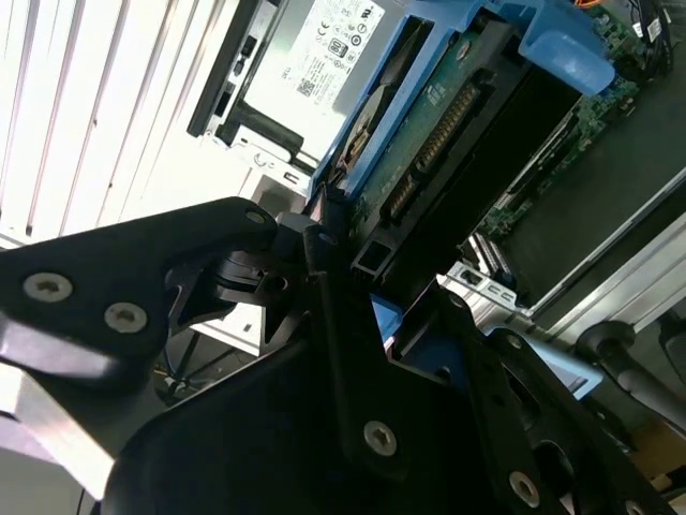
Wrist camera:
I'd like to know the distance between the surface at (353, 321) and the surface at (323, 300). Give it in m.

0.008

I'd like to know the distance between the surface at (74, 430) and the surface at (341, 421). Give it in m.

0.039

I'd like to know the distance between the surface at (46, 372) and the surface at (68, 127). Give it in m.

0.529

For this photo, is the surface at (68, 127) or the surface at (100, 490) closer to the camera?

surface at (100, 490)

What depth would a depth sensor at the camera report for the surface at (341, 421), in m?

0.065

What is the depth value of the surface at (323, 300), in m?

0.089

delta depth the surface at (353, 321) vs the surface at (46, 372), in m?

0.023

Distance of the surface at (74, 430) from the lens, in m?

0.061

